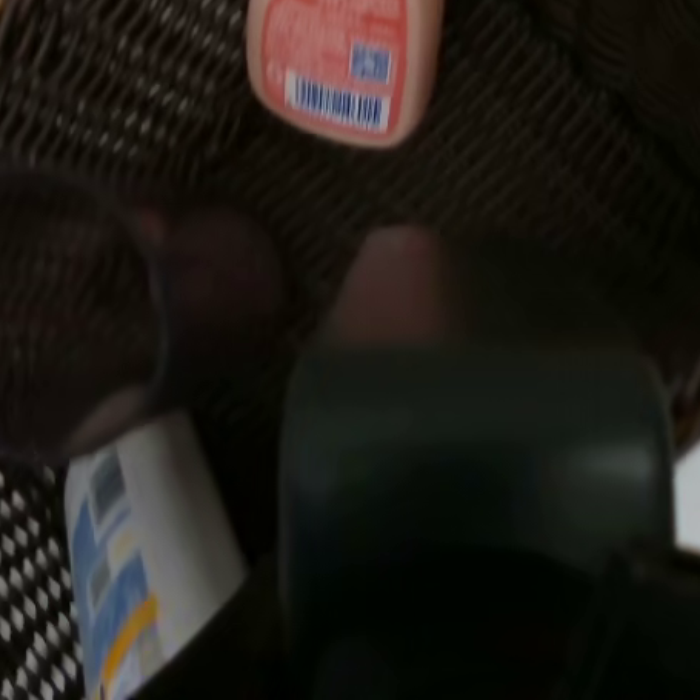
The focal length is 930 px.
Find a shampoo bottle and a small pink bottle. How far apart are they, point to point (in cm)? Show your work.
Shampoo bottle: pixel (140, 563), depth ≈ 25.0 cm
Small pink bottle: pixel (345, 46), depth ≈ 25.1 cm
Gap across the image ≈ 14.8 cm
Depth gap = 25.1 − 25.0 = 0.1 cm
Distance = √(gap across the image² + depth gap²) = √(14.8² + 0.1²) = 14.8 cm
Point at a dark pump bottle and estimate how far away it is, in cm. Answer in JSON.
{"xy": [63, 316], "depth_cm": 32.4}
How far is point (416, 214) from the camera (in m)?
0.303
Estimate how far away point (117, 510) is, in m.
0.270
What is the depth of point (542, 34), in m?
0.289
